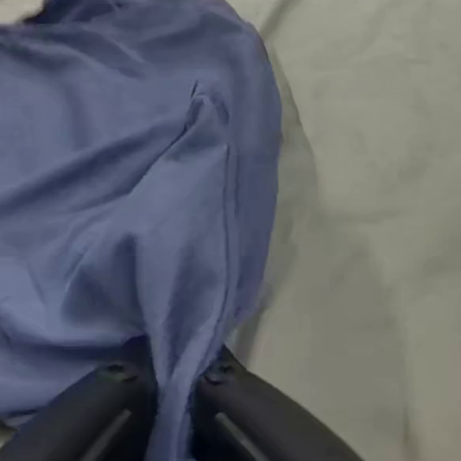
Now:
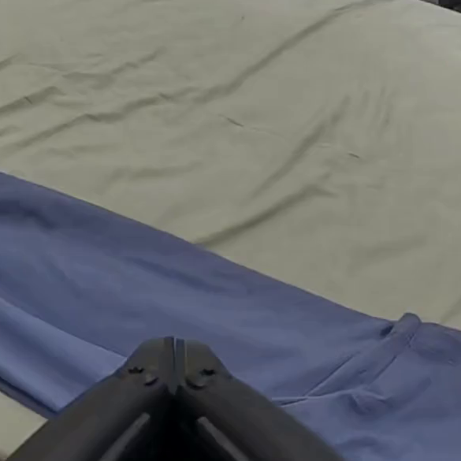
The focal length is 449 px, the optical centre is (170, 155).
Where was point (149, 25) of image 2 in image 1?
out of view
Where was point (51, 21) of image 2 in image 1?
out of view
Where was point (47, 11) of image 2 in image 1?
out of view
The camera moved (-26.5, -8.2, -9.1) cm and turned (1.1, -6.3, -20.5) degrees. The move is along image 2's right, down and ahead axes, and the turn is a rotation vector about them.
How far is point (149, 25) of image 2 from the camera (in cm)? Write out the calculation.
Match in image 1: out of view, so can't triangulate
Depth by eye ~ 66.8 cm
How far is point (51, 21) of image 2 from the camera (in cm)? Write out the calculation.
Match in image 1: out of view, so can't triangulate
Depth by eye ~ 66.2 cm
